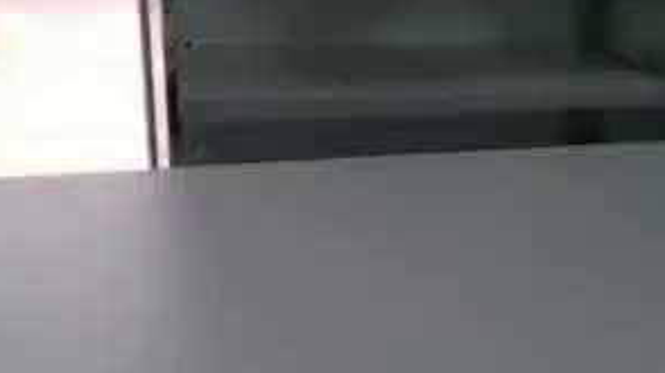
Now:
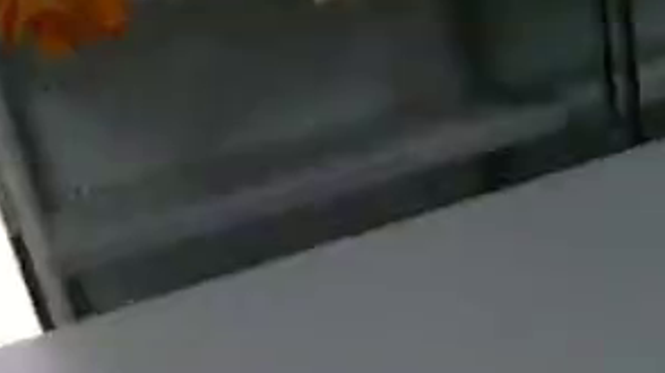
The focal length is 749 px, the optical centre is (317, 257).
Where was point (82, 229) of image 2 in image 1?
[204, 81]
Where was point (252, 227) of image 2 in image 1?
[342, 124]
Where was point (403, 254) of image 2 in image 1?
[635, 175]
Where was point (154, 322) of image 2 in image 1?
[399, 178]
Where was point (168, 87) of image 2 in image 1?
out of view
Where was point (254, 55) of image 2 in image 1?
out of view
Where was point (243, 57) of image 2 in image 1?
out of view
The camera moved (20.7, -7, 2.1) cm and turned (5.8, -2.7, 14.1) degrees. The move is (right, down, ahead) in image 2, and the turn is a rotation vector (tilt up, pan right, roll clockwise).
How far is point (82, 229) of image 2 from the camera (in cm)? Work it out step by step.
Same point in image 1: (204, 81)
Lens distortion: small
With the camera's turn undone = (204, 81) rotated by (-5.8, 2.7, -14.1) degrees = (212, 187)
Parallax in x = 212 - 82 = 130 px
Pixels from centre = 212 - 317 = -105 px
Depth = (focal length * move right - pixels from centre * move ahead) / parallax = (749 * 20.7 - (-105) * 2.1) / 130 = (15504.3 - (-220.5)) / 130 = 15724.8 / 130 = 121.0 cm
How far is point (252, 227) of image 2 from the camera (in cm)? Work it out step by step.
Same point in image 1: (342, 124)
Lens distortion: small
With the camera's turn undone = (342, 124) rotated by (-5.8, 2.7, -14.1) degrees = (353, 194)
Parallax in x = 353 - 252 = 101 px
Pixels from centre = 353 - 317 = 36 px
Depth = (focal length * move right - pixels from centre * move ahead) / parallax = (749 * 20.7 - 36 * 2.1) / 101 = (15504.3 - 75.6) / 101 = 15428.7 / 101 = 152.8 cm
